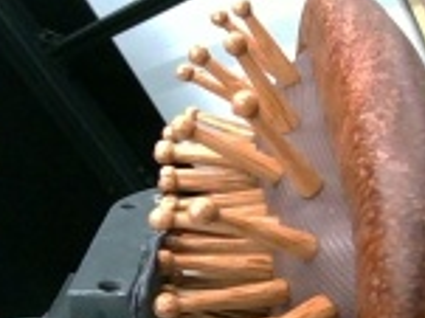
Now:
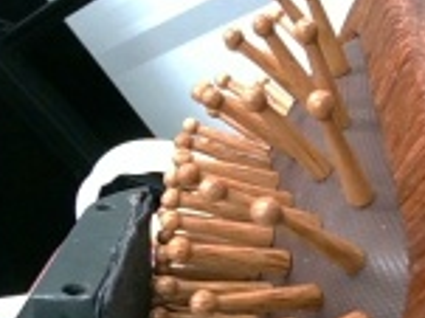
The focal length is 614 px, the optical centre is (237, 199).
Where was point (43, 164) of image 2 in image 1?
[77, 177]
